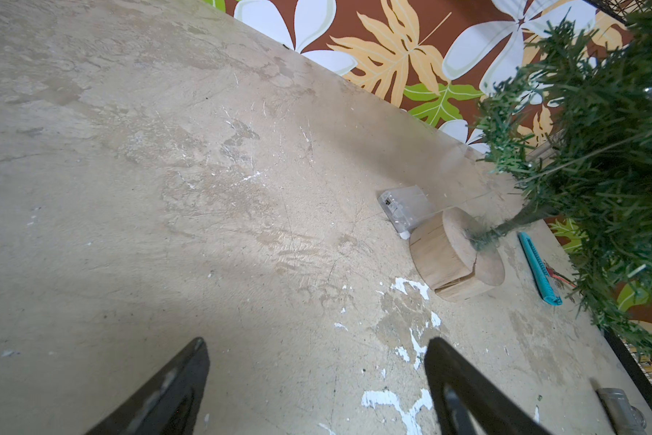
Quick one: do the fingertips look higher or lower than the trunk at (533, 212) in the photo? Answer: lower
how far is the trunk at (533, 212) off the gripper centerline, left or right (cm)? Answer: right by 18.2
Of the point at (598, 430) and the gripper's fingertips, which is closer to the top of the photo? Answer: the gripper's fingertips
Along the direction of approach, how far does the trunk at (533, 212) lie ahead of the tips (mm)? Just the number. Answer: 122
